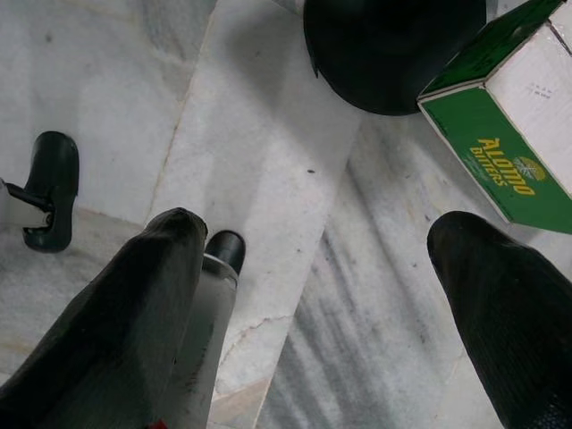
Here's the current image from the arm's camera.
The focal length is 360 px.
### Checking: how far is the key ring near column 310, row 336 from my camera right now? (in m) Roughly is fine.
This photo doesn't show any key ring.

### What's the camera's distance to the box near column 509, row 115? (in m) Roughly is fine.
0.39 metres

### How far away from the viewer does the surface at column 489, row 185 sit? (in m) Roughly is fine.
0.56 metres

